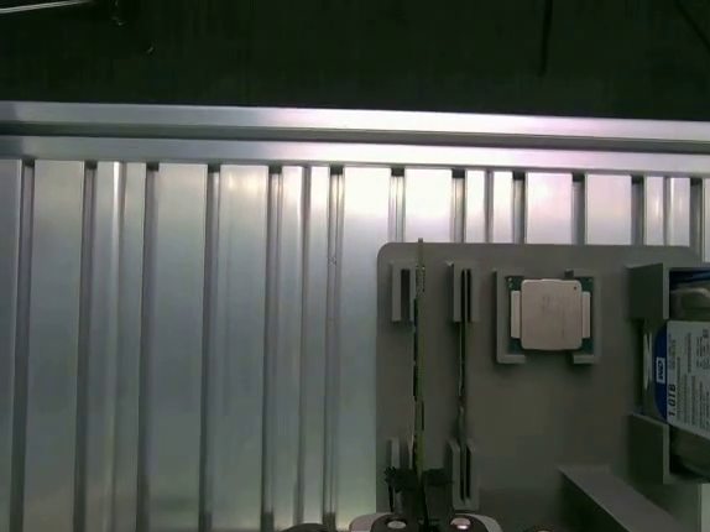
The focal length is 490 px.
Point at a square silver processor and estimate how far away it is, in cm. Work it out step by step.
Location: (553, 314)
Opposite edges: (512, 315), (589, 315)
Span in pixels = 589 − 512 = 77 px
Real span ≈ 4.8 cm
Depth = focal length × real span ÷ span in pixels = 490 × 4.8 ÷ 77 = 30.5 cm
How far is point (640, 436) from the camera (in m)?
0.297
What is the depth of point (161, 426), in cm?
31.0
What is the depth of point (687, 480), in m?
0.269
